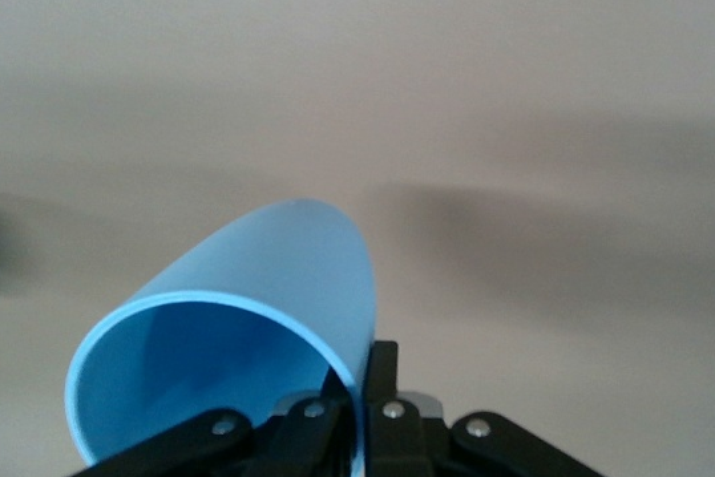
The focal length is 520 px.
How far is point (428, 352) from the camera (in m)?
0.360
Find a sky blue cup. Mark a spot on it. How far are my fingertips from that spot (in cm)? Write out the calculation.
Where the fingertips would meet: at (369, 372), depth ≈ 16.4 cm
Sky blue cup: at (242, 326), depth ≈ 18.4 cm
Ahead = object depth - fingertip depth = 18.4 - 16.4 = 2.0 cm
Right of the fingertips ≈ -4.7 cm
Down from the fingertips ≈ -0.9 cm
Distance = √(ahead² + right² + down²) = √(2.0² + (-4.7)² + (-0.9)²) = 5.2 cm
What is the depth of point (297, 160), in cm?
33.2
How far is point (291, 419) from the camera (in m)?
0.114
